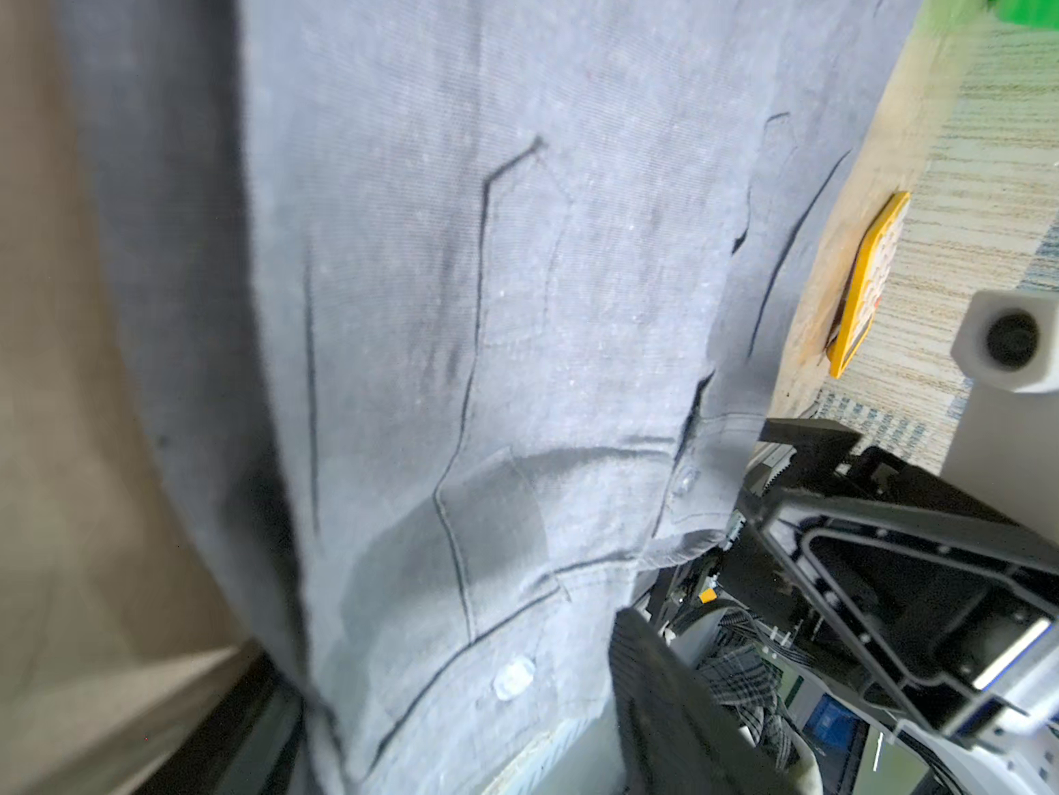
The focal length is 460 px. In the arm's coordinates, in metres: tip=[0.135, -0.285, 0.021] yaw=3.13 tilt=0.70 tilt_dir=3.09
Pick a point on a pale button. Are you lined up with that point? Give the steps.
Pale button: pixel (512, 680)
Spot straight below the gripper: (452, 625)
Error right in the image ≈ 0.019 m
Error up in the image ≈ -0.037 m
Image right, in the arm's axes = (cos(yaw), sin(yaw)) = (cos(3.13), sin(3.13)) = (-1.000, 0.012)
Image up, in the arm's axes = (-sin(yaw), cos(yaw)) = (-0.012, -1.000)
Move = error right × image right + error up × image up = 0.019 × (-1.000, 0.012) + (-0.037) × (-0.012, -1.000) = (-0.019, 0.037) m
Goal = tip + move = (0.135, -0.285) + (-0.019, 0.037) = (0.116, -0.248) m
Length of the move = √((-0.019)² + 0.037²) = 0.042 m
Lined up (within 0.02 m)? 0.042 ≥ 0.02, so no
